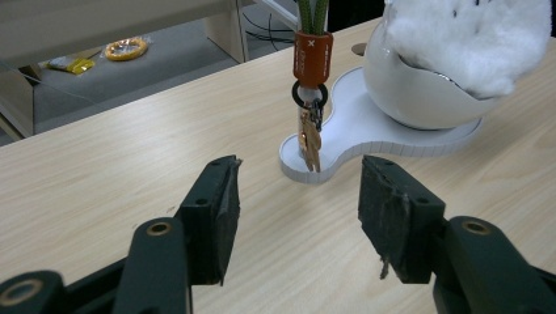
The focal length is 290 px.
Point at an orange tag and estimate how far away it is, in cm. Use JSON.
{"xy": [314, 46], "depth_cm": 18.6}
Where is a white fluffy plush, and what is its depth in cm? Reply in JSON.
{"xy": [475, 41], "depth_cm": 23.8}
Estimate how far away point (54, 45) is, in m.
1.149
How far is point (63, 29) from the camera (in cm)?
114.3
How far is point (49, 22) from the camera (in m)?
1.108
